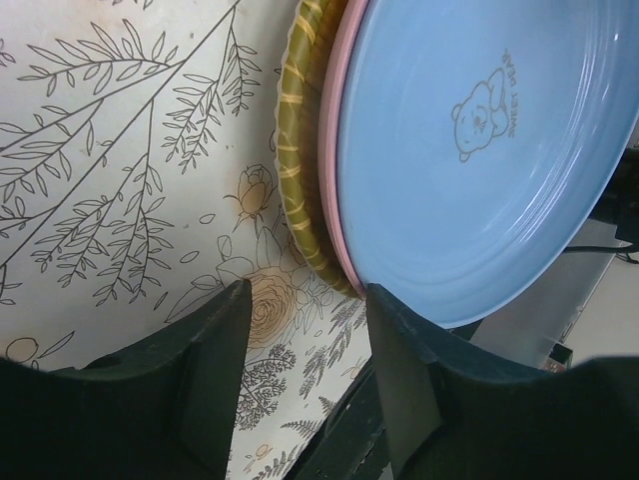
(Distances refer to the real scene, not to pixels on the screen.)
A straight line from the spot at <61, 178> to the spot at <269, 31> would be 8.2cm long.
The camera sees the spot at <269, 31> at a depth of 13.4cm.
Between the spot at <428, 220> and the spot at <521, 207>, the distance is 7.4cm.
